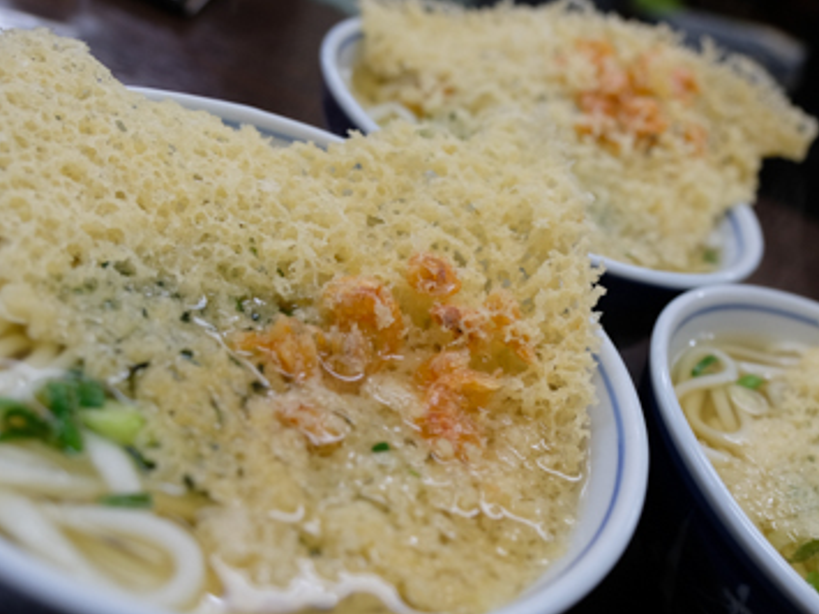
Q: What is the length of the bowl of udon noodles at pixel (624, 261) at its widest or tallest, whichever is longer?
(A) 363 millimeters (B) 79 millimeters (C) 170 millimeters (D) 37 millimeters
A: (C) 170 millimeters
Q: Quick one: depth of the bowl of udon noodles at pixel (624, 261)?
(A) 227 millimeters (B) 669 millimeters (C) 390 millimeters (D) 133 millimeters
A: (C) 390 millimeters
